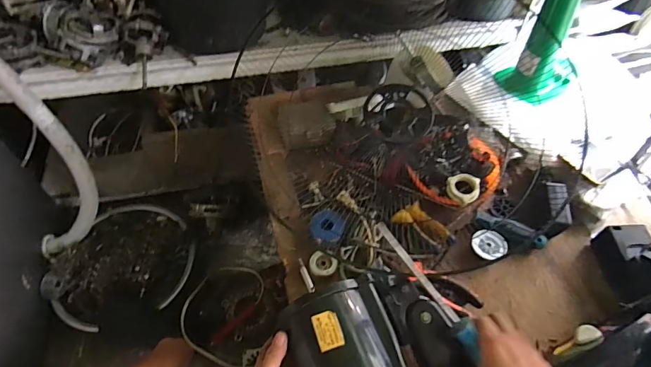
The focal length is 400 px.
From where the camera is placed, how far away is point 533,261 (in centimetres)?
62.7

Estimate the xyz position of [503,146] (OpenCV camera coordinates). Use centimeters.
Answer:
(32.2, -6.6, 72.5)

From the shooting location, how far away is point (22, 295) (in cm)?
77.2

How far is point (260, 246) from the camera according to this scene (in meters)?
0.968

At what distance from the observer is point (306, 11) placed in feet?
2.748

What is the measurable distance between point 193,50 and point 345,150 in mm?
360

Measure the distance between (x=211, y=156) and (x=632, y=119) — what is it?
928 mm

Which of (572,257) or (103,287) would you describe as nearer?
(572,257)

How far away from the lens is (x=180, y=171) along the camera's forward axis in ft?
3.273

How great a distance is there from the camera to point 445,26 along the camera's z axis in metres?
0.893

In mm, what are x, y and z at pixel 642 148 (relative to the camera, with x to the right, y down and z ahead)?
(587, -65, 741)

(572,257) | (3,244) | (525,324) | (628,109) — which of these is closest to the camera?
(525,324)

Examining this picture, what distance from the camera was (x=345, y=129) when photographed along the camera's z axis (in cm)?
74.9

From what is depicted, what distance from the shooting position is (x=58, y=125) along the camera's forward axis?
0.781 metres

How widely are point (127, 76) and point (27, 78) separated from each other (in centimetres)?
17.0

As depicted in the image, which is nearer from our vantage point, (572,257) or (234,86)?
(572,257)

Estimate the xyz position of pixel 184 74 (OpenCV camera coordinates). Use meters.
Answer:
(-0.286, -0.220, 0.816)

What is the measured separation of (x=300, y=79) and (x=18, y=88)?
600 millimetres

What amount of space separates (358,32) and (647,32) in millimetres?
772

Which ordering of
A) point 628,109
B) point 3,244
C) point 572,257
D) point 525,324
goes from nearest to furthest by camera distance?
point 525,324 → point 572,257 → point 3,244 → point 628,109

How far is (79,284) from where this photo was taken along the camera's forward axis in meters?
0.840

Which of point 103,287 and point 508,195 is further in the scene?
point 103,287

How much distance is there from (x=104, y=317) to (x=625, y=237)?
949 mm
